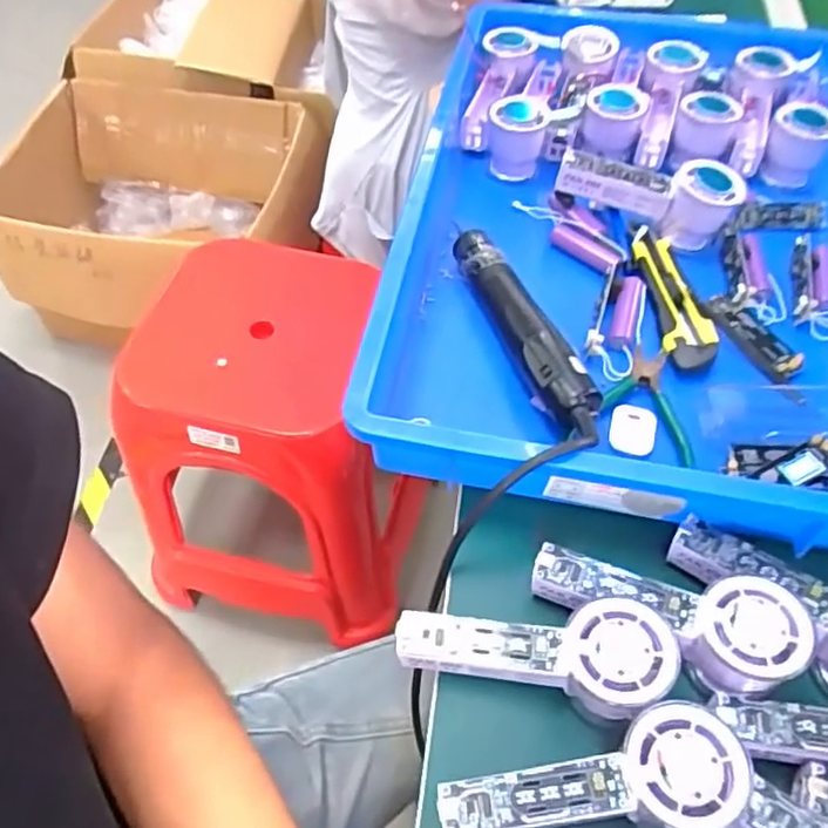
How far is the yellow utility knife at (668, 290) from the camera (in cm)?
57.8
